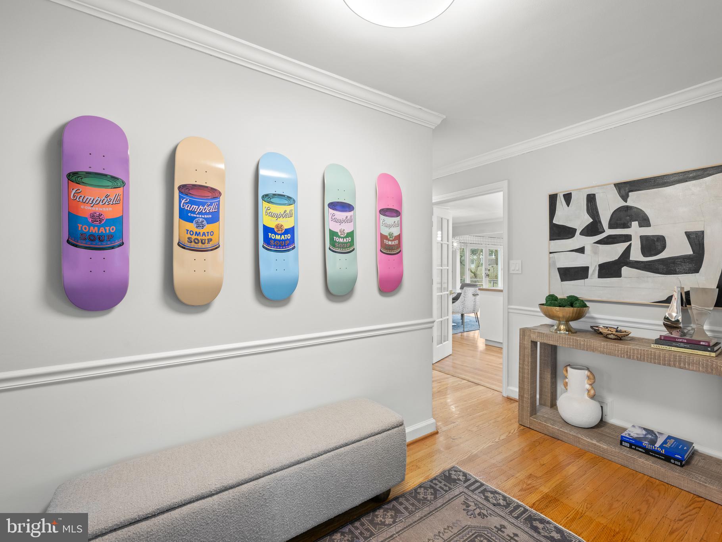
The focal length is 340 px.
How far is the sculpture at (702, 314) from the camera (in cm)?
197.8
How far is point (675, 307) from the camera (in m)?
2.032
